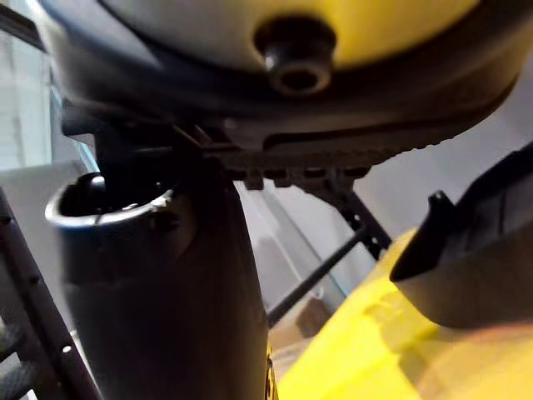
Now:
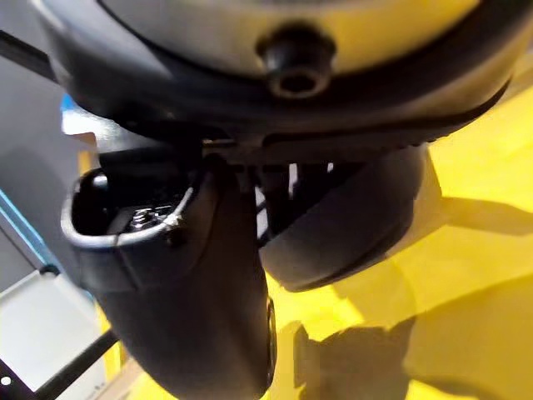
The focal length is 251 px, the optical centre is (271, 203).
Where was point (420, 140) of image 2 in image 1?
on the gripper
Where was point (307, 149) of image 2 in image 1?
on the gripper
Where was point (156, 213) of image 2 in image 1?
moved
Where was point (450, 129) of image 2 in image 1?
on the gripper
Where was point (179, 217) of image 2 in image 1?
moved
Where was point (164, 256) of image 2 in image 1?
on the gripper
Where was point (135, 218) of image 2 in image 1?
moved
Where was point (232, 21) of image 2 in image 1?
moved
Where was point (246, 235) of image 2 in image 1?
on the gripper
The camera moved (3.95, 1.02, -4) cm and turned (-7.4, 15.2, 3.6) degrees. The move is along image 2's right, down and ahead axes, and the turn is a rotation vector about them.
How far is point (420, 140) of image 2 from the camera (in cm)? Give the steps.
Same point in image 1: it moves with the camera, so can't triangulate
Estimated depth: about 6.2 cm
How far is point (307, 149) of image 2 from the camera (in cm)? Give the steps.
Same point in image 1: it moves with the camera, so can't triangulate
Estimated depth: about 6.4 cm
